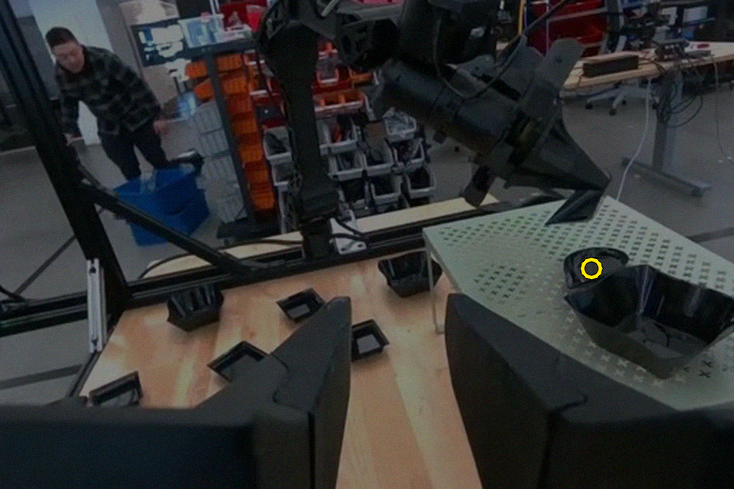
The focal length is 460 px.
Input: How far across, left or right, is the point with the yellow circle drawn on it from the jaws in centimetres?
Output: right 19.9
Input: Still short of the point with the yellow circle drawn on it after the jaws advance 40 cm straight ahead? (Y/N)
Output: N
